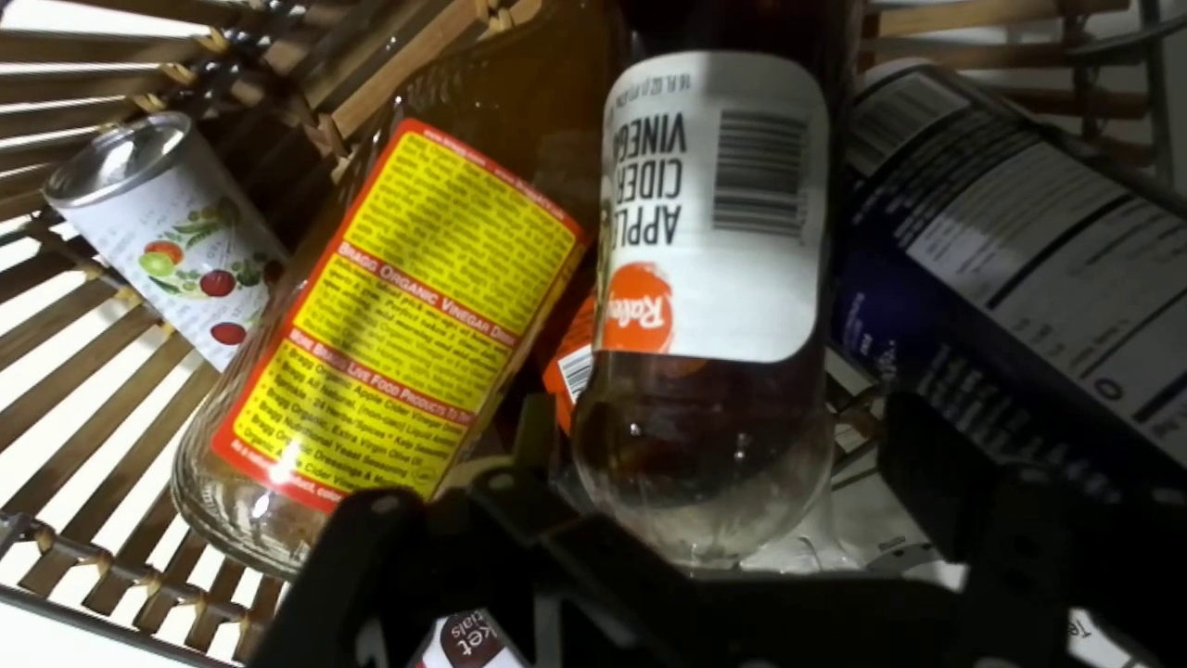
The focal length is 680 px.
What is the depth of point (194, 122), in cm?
18.6
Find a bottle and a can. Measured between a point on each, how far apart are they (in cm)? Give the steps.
Bottle: at (702, 428), depth ≈ 14.0 cm
Can: at (146, 193), depth ≈ 17.1 cm
Offset in the image plane ≈ 14.6 cm
Depth offset = 17.1 − 14.0 = 3.1 cm
Straight-line distance = √(offset in the image plane² + depth offset²) = √(14.6² + 3.1²) = 14.9 cm
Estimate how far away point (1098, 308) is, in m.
0.143
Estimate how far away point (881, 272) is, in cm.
17.6
